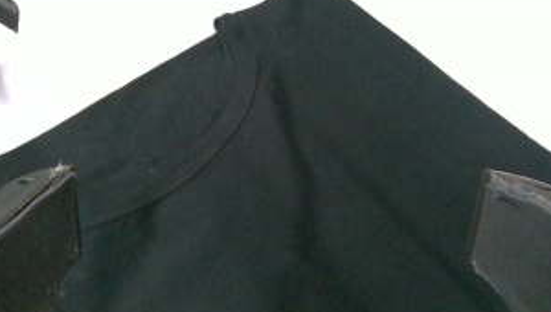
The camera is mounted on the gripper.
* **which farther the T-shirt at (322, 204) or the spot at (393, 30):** spot at (393, 30)
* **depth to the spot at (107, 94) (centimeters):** 30.2
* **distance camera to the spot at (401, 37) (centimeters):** 30.2
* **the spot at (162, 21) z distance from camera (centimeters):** 34.3
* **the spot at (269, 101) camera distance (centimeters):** 28.3
